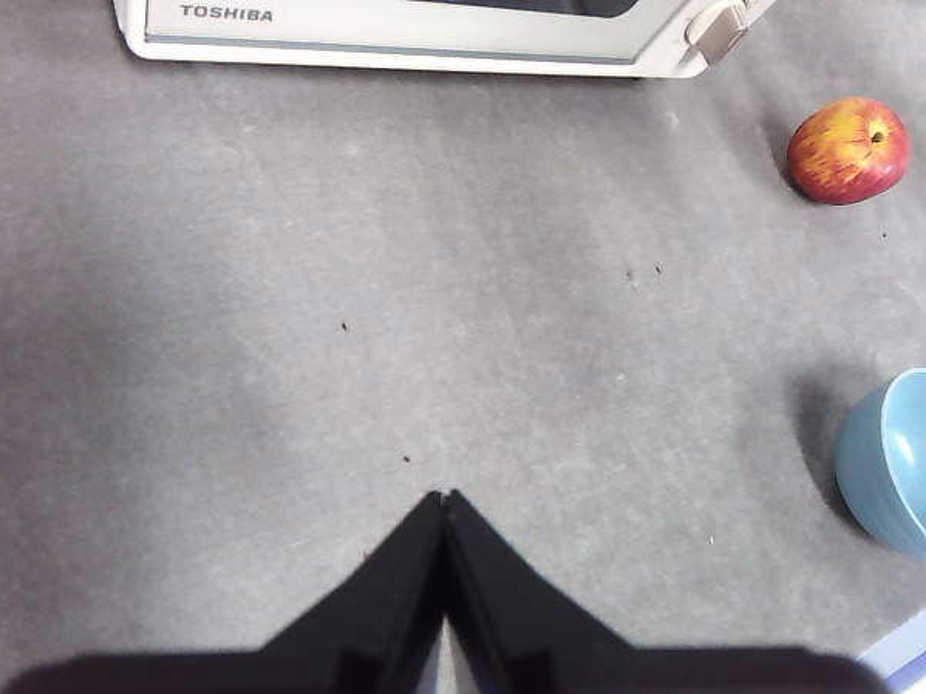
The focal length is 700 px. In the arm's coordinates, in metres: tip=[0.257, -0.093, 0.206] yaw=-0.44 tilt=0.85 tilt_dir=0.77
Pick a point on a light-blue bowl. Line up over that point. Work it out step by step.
Light-blue bowl: at (883, 433)
Where the gripper would land: (271, 625)
Error right in the image ≈ 0.325 m
Error up in the image ≈ 0.105 m
Image right, in the arm's axes = (cos(yaw), sin(yaw)) = (cos(-0.44), sin(-0.44)) = (0.905, -0.426)
Image up, in the arm's axes = (-sin(yaw), cos(yaw)) = (0.426, 0.905)
Move = error right × image right + error up × image up = 0.325 × (0.905, -0.426) + 0.105 × (0.426, 0.905) = (0.339, -0.043) m
Target = tip + move = (0.257, -0.093) + (0.339, -0.043) = (0.596, -0.136) m
Distance to move = √(0.339² + (-0.043)²) = 0.342 m
Lined up already (within 0.02 m)? 0.342 ≥ 0.02, so no
